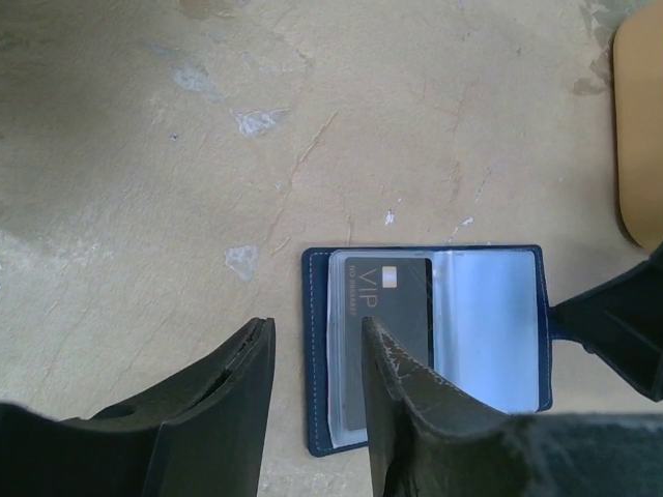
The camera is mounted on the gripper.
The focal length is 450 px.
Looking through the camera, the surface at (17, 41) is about 189 millimetres away.
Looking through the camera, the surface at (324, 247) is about 233 millimetres away.
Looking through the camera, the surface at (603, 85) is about 326 millimetres away.
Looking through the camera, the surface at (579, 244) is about 303 millimetres away.
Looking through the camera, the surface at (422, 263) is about 245 millimetres away.
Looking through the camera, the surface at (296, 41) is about 237 millimetres away.
